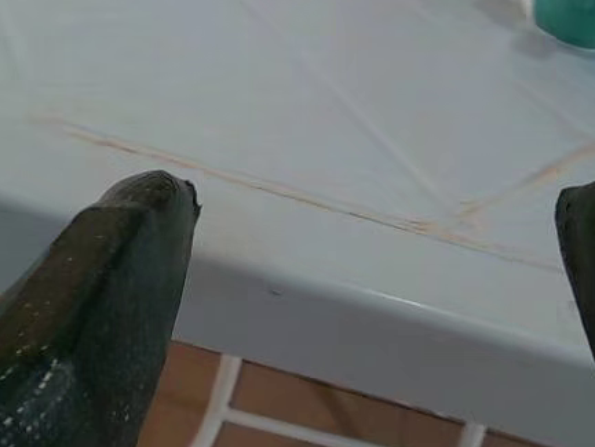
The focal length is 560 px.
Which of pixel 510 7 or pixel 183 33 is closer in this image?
pixel 183 33

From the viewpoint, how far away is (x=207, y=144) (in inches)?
6.73

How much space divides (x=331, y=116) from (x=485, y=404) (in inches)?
4.20

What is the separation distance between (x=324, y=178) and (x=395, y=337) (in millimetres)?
53

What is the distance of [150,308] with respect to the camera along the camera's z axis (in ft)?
0.263

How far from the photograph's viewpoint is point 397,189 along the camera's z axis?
0.172 metres

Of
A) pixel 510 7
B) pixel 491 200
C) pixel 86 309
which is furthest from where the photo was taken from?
pixel 510 7

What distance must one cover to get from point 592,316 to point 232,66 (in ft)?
0.535

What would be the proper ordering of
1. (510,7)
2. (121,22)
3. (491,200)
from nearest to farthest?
(491,200)
(121,22)
(510,7)

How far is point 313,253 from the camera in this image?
5.64 inches

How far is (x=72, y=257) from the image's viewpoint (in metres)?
0.070

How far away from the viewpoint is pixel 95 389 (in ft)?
0.216

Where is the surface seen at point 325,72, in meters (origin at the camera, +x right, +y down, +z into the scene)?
(0.011, -0.062, 0.224)

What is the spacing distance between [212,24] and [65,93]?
3.34 inches

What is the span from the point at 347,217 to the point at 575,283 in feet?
0.241

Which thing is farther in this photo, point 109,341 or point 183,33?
point 183,33

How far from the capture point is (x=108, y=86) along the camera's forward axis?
0.604 feet

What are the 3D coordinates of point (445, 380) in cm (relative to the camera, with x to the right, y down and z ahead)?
(3.9, 4.1, 14.7)

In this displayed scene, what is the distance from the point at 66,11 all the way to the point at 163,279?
177mm

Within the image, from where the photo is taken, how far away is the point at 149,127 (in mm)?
171

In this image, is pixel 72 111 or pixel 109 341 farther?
pixel 72 111

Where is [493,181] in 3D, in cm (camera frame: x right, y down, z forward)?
(6.8, -1.5, 18.7)

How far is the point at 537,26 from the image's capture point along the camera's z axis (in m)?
0.334
